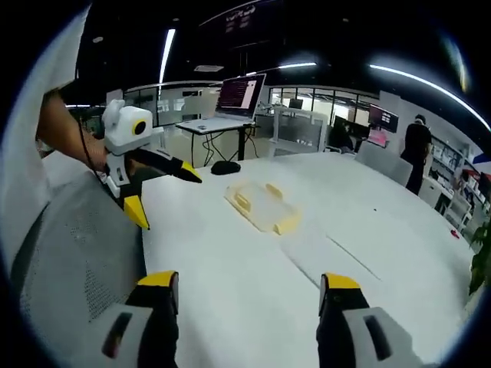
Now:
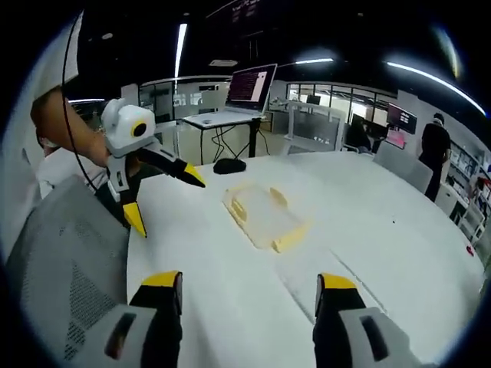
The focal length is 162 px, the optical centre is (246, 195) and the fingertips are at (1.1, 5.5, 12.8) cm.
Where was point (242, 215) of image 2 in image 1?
[246, 207]
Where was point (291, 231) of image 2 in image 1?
[288, 218]
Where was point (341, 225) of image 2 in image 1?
[331, 214]
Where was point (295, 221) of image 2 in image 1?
[292, 211]
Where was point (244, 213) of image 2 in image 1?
[248, 205]
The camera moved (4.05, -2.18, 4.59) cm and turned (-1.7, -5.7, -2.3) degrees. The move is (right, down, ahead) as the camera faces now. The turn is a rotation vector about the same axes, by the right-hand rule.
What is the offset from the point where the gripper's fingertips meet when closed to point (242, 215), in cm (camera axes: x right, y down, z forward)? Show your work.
Match in image 1: (246, 207)
Lens distortion: small
Corrected for the turn = (246, 207) rotated by (1.7, 5.7, 2.3) degrees = (262, 203)
Shift in x = 262 - 242 = 20 px
Pixels from centre = 262 - 246 = 16 px
Depth = (focal length * move right - pixels from centre * move ahead) / shift = (162 * 4.05 - 16 * 4.59) / 20 = (656.1 - 73.44) / 20 = 582.66 / 20 = 29.1 cm
Right of the camera = (x - centre x) * depth / focal length = (242 - 246) * 29.1 / 162 = -0.7 cm
Down from the camera = (y - centre y) * depth / focal length = (215 - 195) * 29.1 / 162 = 3.6 cm
From the fingertips = (right, down, depth) - fingertips = (-0.7, 3.6, 29.1) - (1.1, 5.5, 12.8) = (-1.8, -1.9, 16.3) cm
Between the fingers? no
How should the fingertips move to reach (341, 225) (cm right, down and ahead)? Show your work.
Match in image 1: (331, 214)
Lens distortion: too large to triangulate
Depth by eye ≈ 29.4 cm
Right of the camera ≈ 20.0 cm
Down from the camera ≈ 6.3 cm
From the fingertips = (right, down, depth) - fingertips = (20.0, 6.3, 29.4) - (1.1, 5.5, 12.8) = (18.9, 0.8, 16.6) cm
Between the fingers? no
